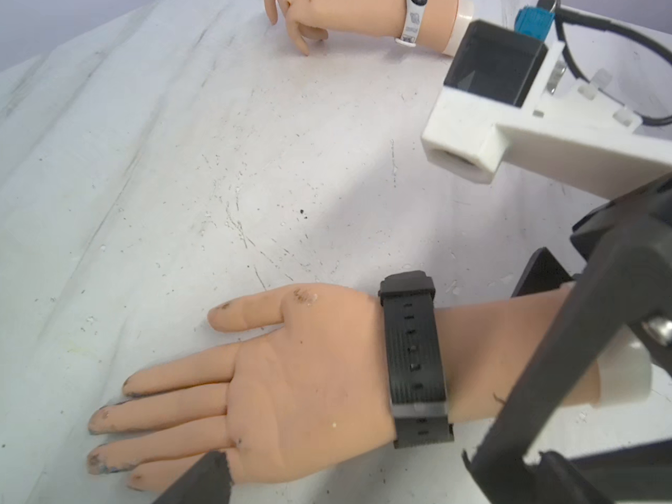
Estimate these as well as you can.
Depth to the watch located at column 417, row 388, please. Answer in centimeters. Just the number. 14.5
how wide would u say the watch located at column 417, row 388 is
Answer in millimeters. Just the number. 22
